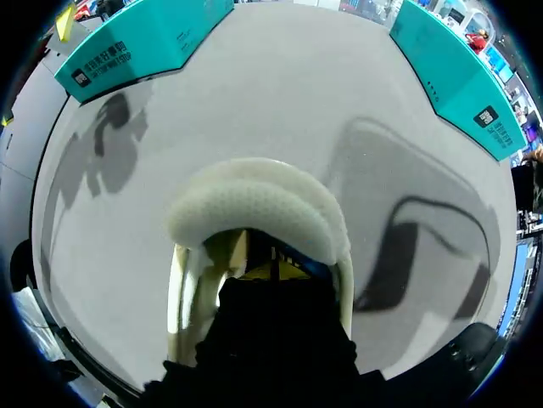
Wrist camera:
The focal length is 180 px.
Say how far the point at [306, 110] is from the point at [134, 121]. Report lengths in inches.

8.9 inches

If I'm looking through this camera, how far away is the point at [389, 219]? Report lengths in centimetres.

15.0 centimetres

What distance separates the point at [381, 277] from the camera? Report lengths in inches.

5.4 inches

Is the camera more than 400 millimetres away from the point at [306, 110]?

no

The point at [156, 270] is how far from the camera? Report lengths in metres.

0.136 metres

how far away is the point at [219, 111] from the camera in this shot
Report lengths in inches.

6.8 inches

